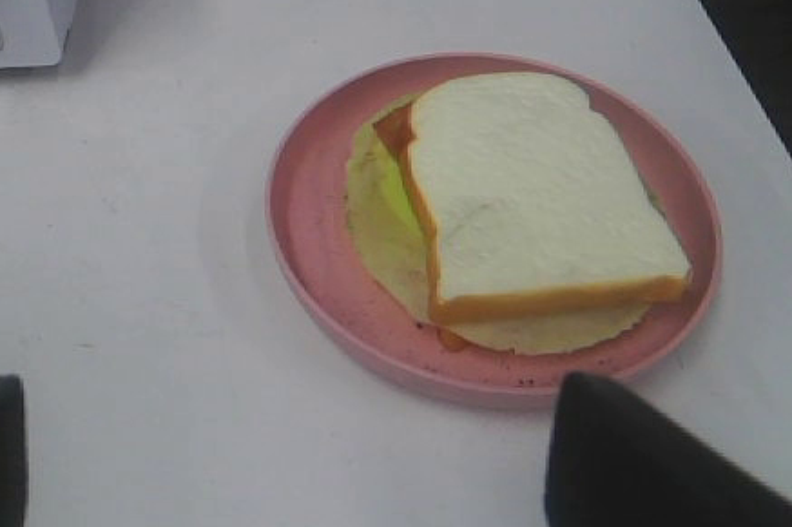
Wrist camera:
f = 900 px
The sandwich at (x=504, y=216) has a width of 13 centimeters.
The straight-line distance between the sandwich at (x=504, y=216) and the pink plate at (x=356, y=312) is 8 centimeters.
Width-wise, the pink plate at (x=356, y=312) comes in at 21 centimeters.
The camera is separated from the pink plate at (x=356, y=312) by 42 centimeters.
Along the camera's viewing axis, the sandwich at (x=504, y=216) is 40 centimeters out.
